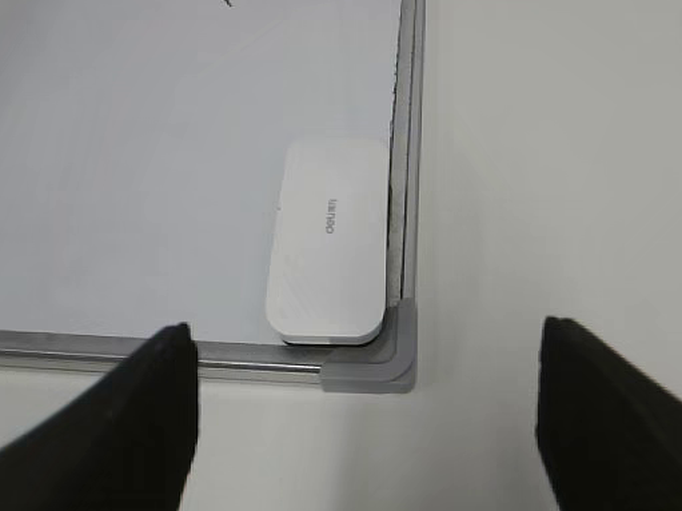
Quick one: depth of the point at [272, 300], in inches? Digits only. 13.4
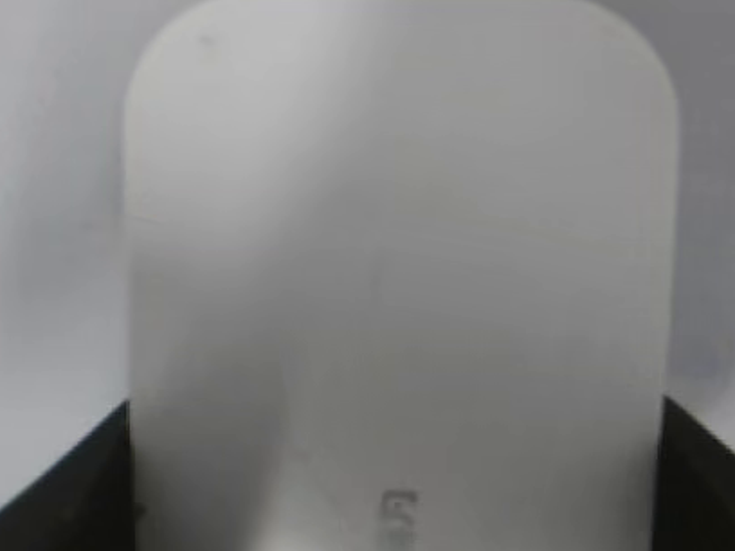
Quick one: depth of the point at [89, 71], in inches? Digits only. 5.3
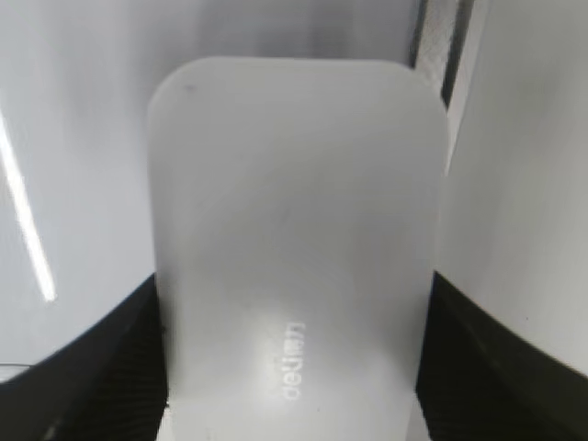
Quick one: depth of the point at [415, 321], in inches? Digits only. 4.1
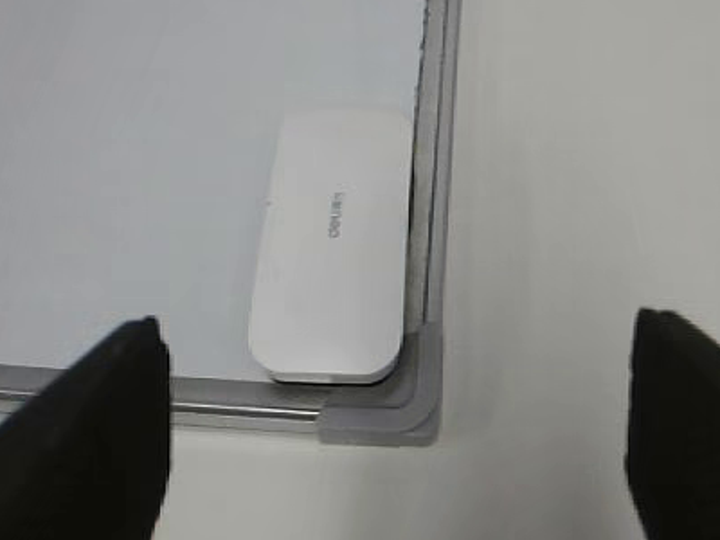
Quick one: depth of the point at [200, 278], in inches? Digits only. 15.4
